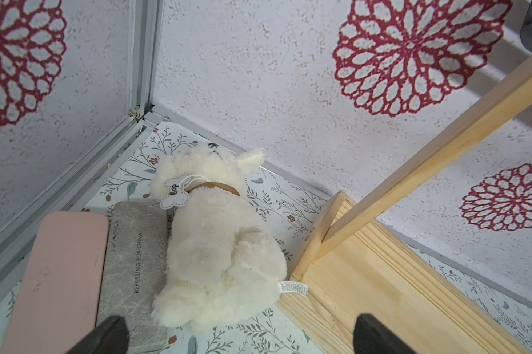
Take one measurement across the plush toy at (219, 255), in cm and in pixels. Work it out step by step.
Actual size ≈ 20.4 cm
Edge pixels: (219, 147), (219, 325)
Apparent size = 325 - 147 = 178 px
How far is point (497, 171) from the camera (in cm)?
43.9
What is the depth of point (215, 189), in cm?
27.9
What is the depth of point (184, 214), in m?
0.245
